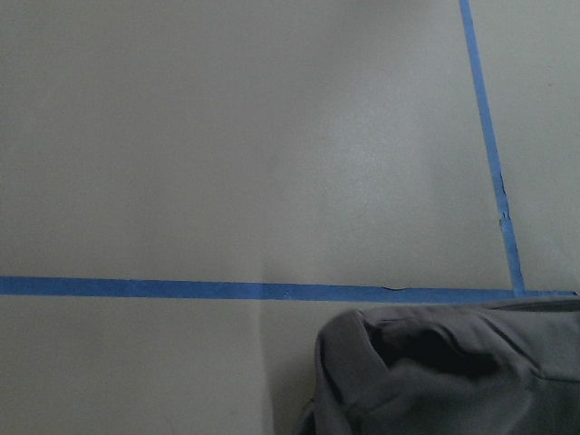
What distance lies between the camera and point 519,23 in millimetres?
386

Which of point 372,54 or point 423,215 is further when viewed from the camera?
point 372,54

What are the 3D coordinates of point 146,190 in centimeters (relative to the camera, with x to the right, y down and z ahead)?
(-8.9, -1.8, 26.1)

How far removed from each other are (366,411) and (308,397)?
34mm

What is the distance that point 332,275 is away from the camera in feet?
0.885

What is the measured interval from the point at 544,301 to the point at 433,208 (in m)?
0.099

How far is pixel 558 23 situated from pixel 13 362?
20.09 inches

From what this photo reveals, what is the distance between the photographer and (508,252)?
0.305 meters

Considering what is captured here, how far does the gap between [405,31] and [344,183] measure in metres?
0.154

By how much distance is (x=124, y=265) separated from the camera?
24.4 centimetres

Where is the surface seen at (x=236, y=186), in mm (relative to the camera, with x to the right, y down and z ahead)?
(-35, -22, 275)

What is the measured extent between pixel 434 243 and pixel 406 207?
0.031 metres

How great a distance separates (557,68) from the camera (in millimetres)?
379

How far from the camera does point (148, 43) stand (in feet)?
0.964

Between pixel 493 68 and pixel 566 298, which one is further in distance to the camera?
pixel 493 68

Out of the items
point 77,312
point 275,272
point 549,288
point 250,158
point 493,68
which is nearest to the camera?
point 77,312

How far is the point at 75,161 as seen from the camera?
25.7 centimetres

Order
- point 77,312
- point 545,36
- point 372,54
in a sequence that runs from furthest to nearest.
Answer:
point 545,36, point 372,54, point 77,312

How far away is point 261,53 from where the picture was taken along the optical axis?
0.312 m

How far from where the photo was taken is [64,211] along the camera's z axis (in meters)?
0.247

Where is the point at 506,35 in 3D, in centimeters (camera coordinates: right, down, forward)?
(19.3, -16.5, 37.7)

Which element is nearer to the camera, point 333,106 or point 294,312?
point 294,312

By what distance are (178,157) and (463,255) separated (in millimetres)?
206
